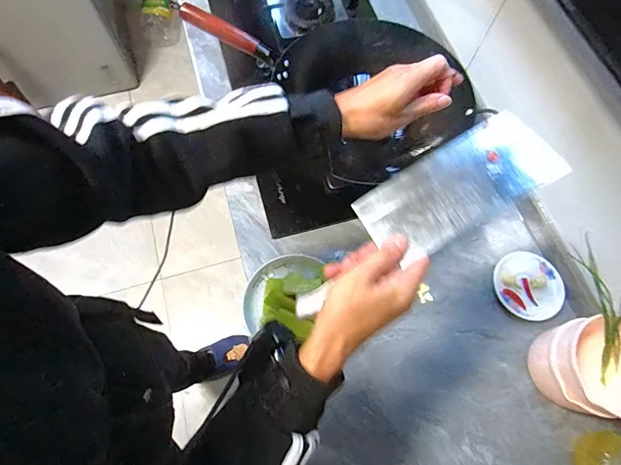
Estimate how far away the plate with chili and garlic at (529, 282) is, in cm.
72.9
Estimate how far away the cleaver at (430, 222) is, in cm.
38.7
